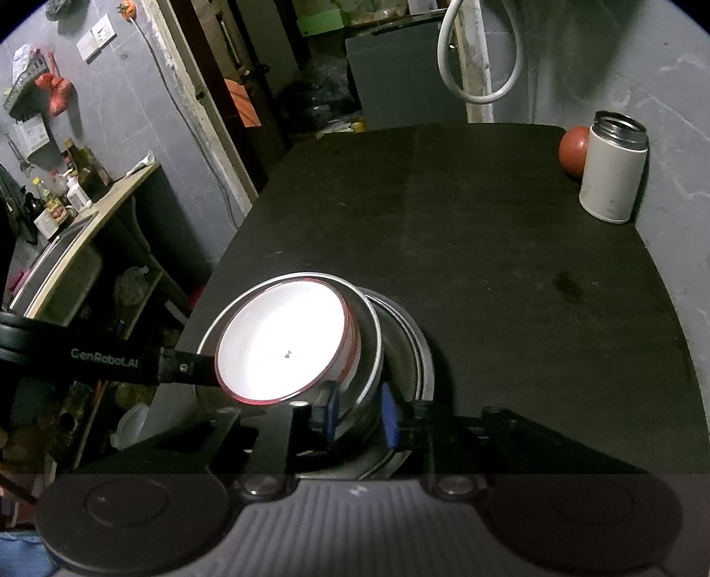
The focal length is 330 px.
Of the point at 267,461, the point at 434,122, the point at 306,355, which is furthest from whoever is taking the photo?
the point at 434,122

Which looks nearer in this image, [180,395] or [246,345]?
[246,345]

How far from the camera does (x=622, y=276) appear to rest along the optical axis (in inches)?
9.36

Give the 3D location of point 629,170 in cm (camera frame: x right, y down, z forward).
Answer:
(27.5, -12.5, 23.4)

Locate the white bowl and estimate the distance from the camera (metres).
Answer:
(284, 341), 0.174 metres

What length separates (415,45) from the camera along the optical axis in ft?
2.84

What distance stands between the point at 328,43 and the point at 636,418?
7.058 feet

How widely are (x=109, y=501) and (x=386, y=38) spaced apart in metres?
1.21

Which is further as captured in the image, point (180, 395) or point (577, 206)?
point (577, 206)

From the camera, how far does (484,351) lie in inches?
9.16

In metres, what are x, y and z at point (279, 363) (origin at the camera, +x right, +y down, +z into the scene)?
(-0.039, 0.038, 0.165)

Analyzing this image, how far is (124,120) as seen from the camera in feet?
2.67

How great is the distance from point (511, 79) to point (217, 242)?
1117mm

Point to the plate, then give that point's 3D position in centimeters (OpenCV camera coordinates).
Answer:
(416, 356), at (3.6, 4.0, 19.1)

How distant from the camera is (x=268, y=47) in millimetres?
1534

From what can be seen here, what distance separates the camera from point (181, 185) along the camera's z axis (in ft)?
3.32

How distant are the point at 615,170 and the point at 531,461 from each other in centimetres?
33.4

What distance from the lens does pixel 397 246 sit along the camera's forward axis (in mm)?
331

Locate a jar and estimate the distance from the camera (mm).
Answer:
(615, 166), 242 mm

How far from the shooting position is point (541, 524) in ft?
0.12
